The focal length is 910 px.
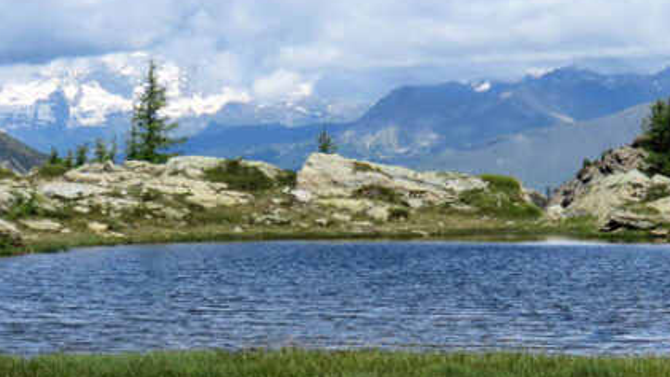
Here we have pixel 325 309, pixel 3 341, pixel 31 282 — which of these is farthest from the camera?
pixel 31 282

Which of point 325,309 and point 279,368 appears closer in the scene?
point 279,368

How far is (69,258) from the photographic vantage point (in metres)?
80.5

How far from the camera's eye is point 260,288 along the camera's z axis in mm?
58152

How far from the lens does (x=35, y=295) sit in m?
53.6

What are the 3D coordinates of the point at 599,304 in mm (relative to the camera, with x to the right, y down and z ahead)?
(14293, 6293, 48547)

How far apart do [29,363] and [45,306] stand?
21.0 meters

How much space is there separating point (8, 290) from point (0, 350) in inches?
865

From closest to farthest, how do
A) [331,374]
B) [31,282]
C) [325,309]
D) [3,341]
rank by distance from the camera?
[331,374] < [3,341] < [325,309] < [31,282]

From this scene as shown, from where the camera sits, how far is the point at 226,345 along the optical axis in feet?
120

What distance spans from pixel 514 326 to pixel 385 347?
869 centimetres

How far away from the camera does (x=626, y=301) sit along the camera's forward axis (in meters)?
49.6

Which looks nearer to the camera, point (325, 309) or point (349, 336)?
point (349, 336)

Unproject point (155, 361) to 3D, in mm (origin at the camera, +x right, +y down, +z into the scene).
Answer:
(-5562, 5382, 28323)

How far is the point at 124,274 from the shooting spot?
66777 millimetres

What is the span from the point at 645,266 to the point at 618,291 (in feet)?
62.2

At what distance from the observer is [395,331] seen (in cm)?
4011

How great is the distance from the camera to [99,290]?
56868 millimetres

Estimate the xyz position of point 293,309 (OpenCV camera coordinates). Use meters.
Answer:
(-2.19, 6.45, 48.39)

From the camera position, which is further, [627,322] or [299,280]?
[299,280]

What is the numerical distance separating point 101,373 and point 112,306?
77.1 ft

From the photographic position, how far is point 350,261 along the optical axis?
79214 mm

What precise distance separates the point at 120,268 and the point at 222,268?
791 centimetres
